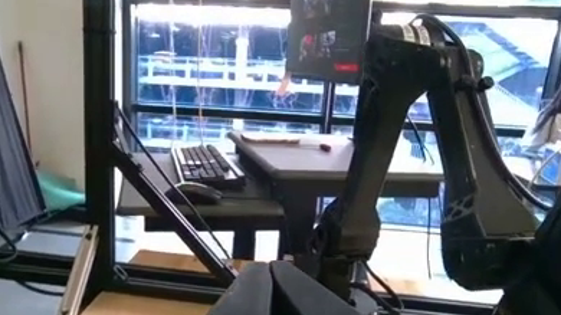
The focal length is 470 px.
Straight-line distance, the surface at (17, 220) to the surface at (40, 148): 73 cm.
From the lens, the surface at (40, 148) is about 340 cm away.
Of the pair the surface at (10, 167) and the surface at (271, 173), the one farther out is the surface at (10, 167).
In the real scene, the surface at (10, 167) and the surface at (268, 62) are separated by 196 cm, point to point.
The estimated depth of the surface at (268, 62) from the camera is 356 cm.
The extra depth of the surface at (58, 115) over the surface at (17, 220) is 50 cm.
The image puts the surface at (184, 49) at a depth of 358 cm.
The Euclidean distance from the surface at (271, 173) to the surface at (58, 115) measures 288 cm.
